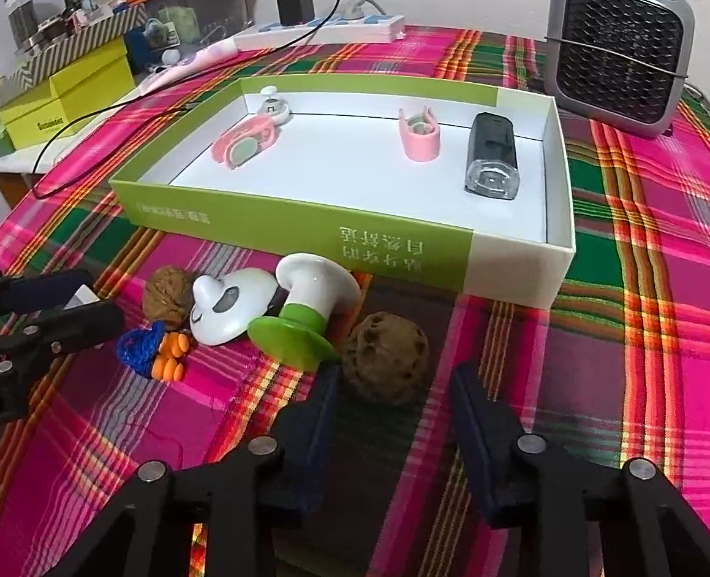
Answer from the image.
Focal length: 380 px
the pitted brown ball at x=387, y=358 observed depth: 11.3 cm
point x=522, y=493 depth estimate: 6.4 cm
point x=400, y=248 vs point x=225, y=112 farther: point x=225, y=112
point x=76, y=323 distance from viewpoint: 12.6 cm
